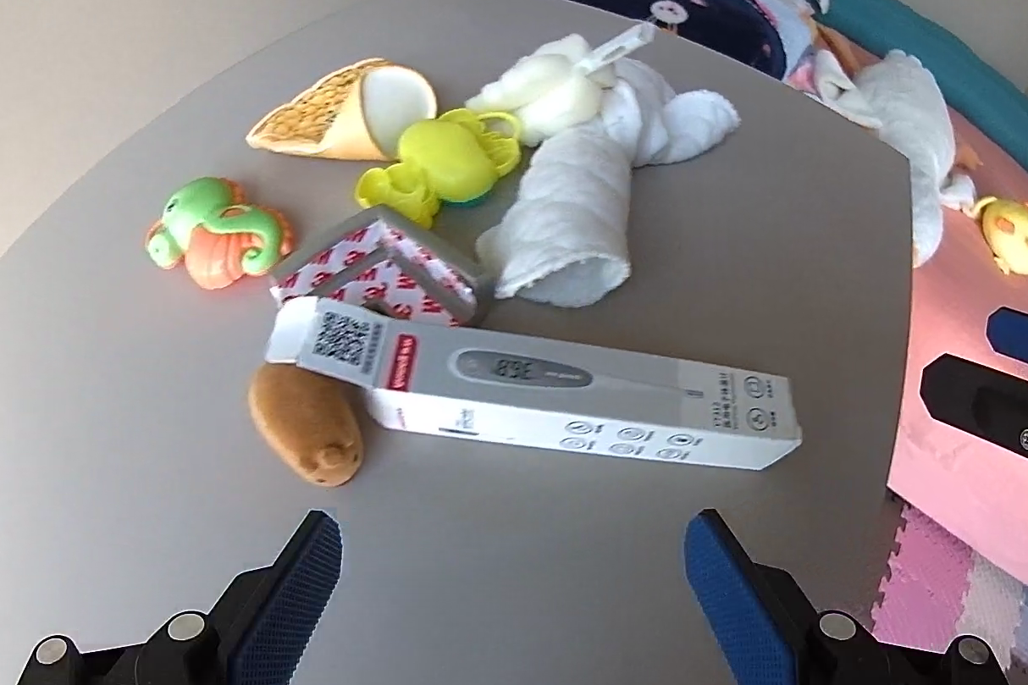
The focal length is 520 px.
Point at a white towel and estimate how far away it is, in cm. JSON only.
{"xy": [557, 248], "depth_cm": 16.7}
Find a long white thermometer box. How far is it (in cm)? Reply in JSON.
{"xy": [459, 382], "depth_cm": 16.1}
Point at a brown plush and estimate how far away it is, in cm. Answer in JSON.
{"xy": [303, 417], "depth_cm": 14.5}
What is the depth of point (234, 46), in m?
0.298
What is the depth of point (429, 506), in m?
0.167
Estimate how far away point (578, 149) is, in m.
0.196
